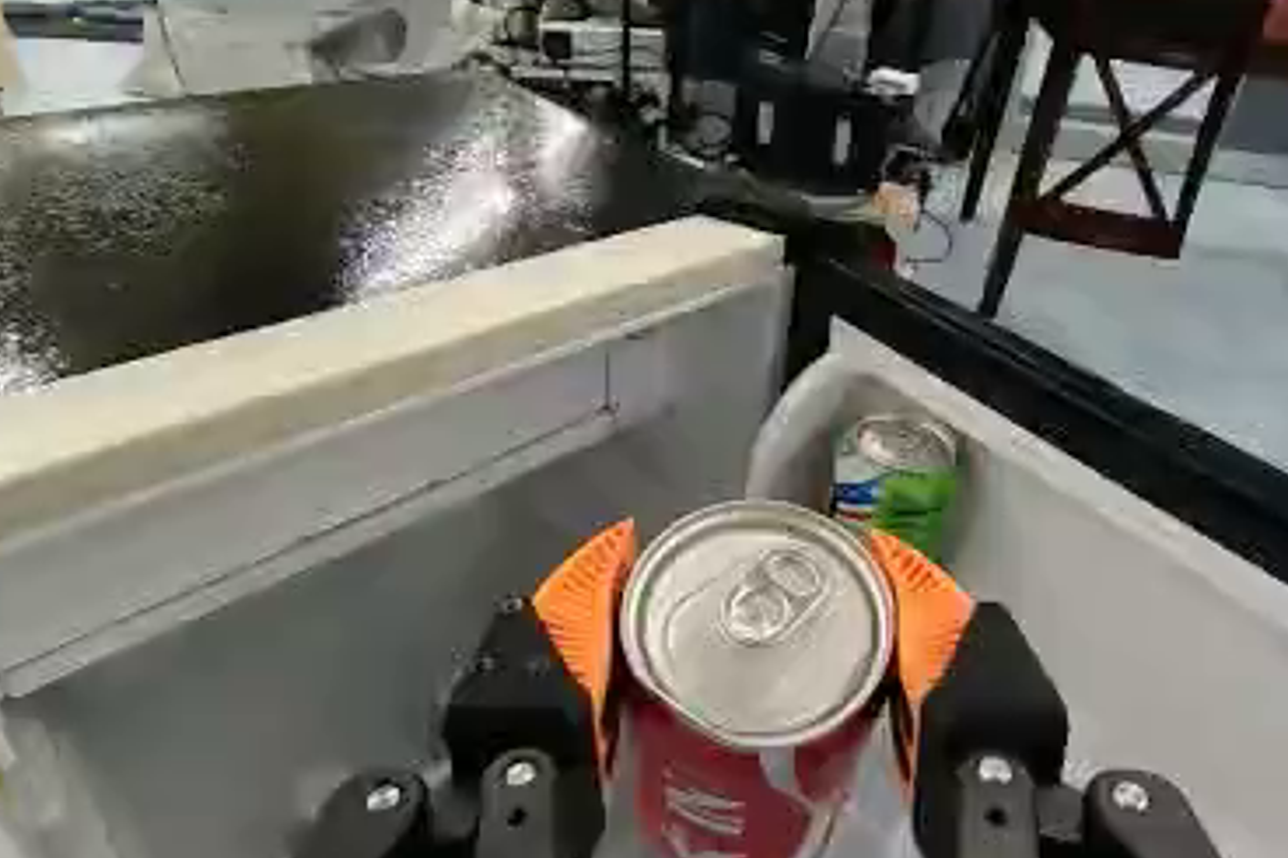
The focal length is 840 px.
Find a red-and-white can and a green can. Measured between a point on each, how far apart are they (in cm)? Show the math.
Red-and-white can: at (757, 604), depth ≈ 17.6 cm
Green can: at (897, 457), depth ≈ 40.4 cm
Offset in the image plane ≈ 6.9 cm
Depth offset = 40.4 − 17.6 = 22.8 cm
Straight-line distance = √(offset in the image plane² + depth offset²) = √(6.9² + 22.8²) = 23.8 cm
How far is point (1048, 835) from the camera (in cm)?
12.2
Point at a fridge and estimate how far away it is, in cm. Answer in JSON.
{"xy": [113, 614], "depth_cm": 34.7}
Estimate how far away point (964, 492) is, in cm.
42.1
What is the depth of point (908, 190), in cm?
186.3
